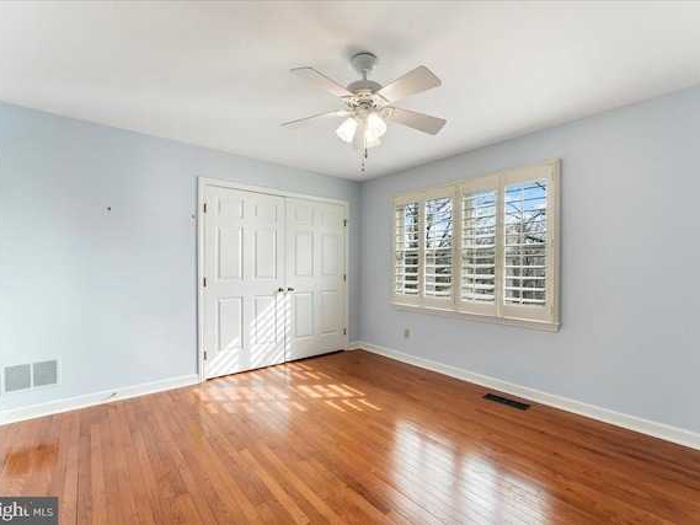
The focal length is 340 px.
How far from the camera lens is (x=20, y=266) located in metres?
2.92

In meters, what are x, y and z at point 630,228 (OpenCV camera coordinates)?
(2.24, -0.27, 2.61)

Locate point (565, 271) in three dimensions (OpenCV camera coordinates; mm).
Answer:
(1931, 77, 2962)

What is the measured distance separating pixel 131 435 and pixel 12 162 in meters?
2.38

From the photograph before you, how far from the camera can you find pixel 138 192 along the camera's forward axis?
3459 millimetres

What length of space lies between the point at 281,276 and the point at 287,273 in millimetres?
93

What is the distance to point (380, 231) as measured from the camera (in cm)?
486

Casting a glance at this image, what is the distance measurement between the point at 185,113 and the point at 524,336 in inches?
145

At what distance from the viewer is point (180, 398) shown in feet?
11.0

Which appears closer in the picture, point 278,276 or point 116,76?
point 116,76

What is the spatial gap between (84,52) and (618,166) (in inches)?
151

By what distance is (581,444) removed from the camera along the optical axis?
7.76 ft

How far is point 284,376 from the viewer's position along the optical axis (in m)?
3.96

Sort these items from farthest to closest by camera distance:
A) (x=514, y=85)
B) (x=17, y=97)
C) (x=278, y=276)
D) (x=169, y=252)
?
1. (x=278, y=276)
2. (x=169, y=252)
3. (x=17, y=97)
4. (x=514, y=85)

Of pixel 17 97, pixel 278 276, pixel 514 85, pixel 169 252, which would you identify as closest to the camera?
pixel 514 85

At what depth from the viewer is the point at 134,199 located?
3.44m

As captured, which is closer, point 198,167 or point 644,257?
point 644,257

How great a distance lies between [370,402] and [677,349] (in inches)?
95.4

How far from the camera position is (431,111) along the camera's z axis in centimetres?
277

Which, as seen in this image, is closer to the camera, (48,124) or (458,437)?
(458,437)

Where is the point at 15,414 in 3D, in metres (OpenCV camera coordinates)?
(-2.67, 1.22, 2.88)

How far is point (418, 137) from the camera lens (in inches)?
131

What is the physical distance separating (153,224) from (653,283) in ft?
14.6
